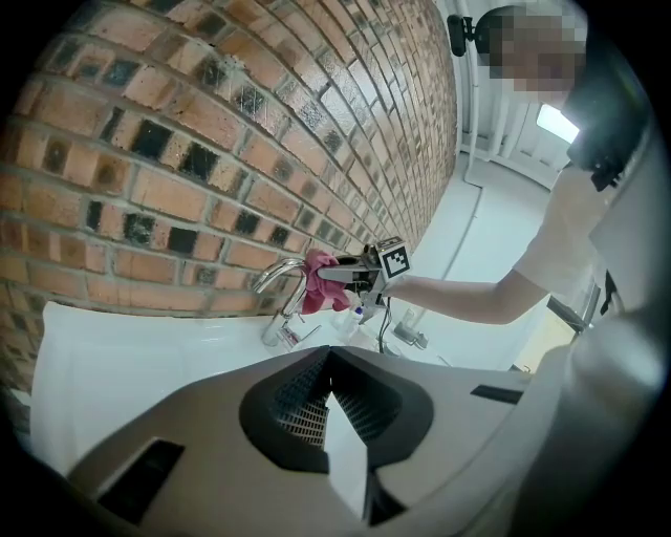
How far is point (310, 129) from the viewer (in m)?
0.244

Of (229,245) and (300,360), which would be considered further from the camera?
(229,245)

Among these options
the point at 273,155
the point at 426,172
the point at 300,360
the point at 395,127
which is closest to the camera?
the point at 300,360

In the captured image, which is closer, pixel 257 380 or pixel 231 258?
pixel 257 380

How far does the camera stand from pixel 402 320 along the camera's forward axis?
1.302m

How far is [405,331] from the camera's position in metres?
1.087

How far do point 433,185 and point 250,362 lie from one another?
138.8cm

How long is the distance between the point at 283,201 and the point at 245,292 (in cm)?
22.2

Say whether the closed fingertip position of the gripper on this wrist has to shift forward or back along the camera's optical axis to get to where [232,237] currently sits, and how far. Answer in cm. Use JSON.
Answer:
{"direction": "forward", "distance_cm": 14.8}

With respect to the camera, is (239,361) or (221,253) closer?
(221,253)

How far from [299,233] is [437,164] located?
1.098m

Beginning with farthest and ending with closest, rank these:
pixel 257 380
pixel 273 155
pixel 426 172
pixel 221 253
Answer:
pixel 426 172, pixel 221 253, pixel 273 155, pixel 257 380

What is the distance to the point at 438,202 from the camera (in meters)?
1.354

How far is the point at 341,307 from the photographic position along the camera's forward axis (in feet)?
1.186

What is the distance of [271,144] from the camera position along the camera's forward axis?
21.6 centimetres

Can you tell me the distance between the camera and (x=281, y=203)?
29.5cm

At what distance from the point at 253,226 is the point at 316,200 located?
0.156 m

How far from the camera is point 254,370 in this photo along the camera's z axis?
6.9 centimetres

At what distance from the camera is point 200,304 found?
0.873ft

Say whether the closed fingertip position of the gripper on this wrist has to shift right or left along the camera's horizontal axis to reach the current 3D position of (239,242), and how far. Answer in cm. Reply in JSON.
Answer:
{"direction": "left", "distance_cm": 18.8}

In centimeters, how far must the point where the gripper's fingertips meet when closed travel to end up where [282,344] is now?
33.0

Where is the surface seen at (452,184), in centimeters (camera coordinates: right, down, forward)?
(127.2, -89.0, 134.7)

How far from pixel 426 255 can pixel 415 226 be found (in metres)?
0.508

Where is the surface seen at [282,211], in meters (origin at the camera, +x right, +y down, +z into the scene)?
(-0.105, -0.114, 0.306)

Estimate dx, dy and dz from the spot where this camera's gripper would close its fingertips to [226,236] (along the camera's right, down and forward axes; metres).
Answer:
(-0.200, -0.108, 0.139)

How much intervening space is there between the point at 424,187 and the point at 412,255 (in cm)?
80.2

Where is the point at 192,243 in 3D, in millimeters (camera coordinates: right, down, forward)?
(-235, -38, 209)
